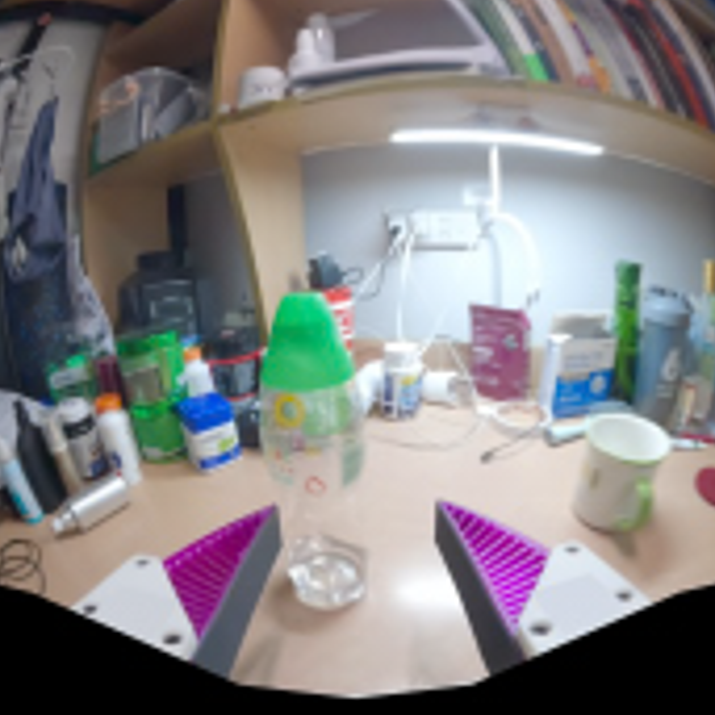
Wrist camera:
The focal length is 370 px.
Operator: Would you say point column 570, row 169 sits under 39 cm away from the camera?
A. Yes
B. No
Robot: B
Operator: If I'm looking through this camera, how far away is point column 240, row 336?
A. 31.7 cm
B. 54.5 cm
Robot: B
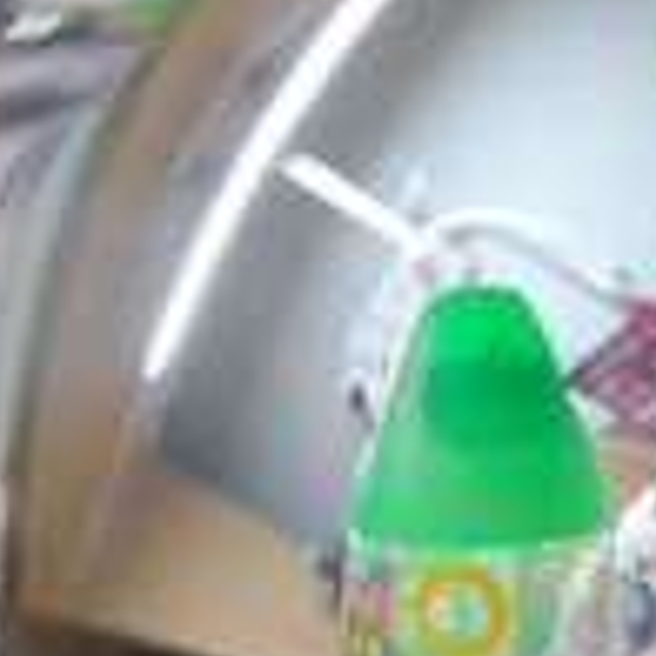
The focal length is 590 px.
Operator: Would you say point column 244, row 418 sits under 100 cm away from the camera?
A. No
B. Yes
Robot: B
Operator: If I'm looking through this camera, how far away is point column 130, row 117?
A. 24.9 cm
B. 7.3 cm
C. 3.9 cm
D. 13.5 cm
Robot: A
